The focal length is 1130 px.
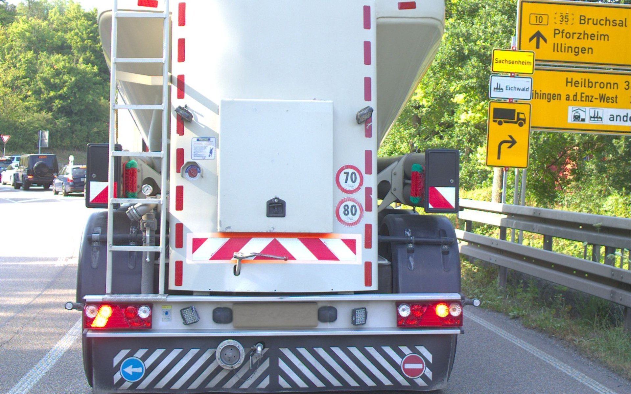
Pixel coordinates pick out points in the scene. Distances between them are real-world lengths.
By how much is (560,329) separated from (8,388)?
530 centimetres

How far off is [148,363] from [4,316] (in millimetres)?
5069

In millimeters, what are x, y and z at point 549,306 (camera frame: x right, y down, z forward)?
(2594, 1233, 12343)

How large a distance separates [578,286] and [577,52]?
24.9 ft

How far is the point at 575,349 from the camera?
9956mm

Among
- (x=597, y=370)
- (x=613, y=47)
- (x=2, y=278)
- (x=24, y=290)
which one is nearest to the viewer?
(x=597, y=370)

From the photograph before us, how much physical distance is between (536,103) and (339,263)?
8.86m

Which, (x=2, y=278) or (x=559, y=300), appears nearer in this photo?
(x=559, y=300)

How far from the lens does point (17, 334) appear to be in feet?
34.2

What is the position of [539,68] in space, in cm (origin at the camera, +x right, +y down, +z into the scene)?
(307, -168, 1527)

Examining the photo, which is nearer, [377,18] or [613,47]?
[377,18]

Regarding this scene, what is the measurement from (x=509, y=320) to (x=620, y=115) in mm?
6762

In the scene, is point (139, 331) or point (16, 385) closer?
point (139, 331)

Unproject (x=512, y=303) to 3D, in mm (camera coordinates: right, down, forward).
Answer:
(2232, 1238, 12634)

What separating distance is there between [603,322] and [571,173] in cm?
2185

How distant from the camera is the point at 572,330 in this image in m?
10.6

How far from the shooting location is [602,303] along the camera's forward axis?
10821 mm

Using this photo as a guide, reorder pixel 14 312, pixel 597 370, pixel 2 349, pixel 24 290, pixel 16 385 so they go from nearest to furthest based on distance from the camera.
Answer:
1. pixel 16 385
2. pixel 597 370
3. pixel 2 349
4. pixel 14 312
5. pixel 24 290

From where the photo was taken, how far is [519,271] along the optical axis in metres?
12.9

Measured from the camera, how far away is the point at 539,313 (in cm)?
1178

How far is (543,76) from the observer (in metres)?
15.3

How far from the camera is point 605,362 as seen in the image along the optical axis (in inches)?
361

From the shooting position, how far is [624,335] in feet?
31.9
